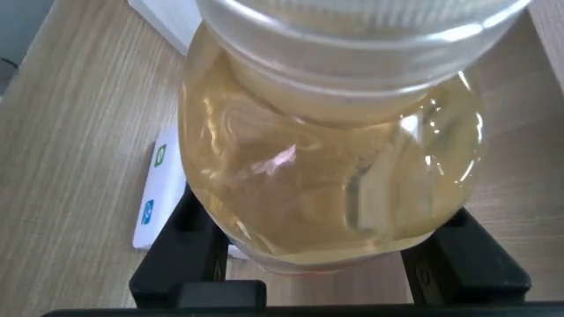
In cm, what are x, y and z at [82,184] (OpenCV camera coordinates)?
(-13.4, 1.9, 19.2)

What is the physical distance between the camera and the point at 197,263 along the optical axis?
0.074 meters

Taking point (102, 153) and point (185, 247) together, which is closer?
point (185, 247)

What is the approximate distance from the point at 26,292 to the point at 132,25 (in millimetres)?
211

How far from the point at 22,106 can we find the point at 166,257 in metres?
0.183

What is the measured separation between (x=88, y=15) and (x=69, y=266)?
0.619 feet

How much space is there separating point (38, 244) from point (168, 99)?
0.458 feet

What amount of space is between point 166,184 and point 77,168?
6.2 centimetres

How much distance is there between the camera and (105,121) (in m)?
0.213

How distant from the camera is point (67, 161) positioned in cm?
19.0

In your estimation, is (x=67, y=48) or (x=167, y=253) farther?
(x=67, y=48)

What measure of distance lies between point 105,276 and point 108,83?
14.1 centimetres

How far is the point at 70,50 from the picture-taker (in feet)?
0.692

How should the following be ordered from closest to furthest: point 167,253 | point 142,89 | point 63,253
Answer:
point 167,253, point 63,253, point 142,89

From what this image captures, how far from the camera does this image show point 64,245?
0.177 meters

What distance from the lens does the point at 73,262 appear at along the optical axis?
0.177 meters

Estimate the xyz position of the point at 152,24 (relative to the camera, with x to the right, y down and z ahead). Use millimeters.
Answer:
(-118, -121, 262)

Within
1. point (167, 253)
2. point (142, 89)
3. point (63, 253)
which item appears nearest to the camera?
point (167, 253)

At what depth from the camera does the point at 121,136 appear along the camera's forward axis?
0.713ft

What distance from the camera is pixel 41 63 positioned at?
196 mm

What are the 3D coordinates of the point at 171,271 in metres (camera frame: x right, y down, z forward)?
(-0.028, 0.029, 0.072)

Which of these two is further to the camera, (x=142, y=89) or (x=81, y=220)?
(x=142, y=89)

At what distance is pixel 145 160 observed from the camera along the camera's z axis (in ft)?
0.732
